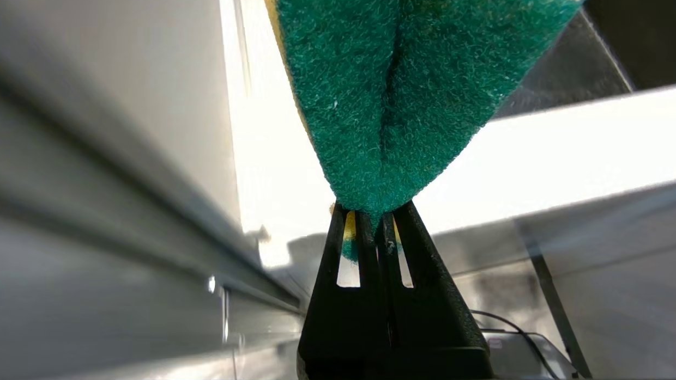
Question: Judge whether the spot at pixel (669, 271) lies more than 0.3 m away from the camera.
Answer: yes

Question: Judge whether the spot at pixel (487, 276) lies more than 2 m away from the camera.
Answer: no

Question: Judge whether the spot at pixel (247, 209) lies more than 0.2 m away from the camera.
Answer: yes

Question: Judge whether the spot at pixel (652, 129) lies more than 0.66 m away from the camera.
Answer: no

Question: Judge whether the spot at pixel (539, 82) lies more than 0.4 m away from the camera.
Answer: yes

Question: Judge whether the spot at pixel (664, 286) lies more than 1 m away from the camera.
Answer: no

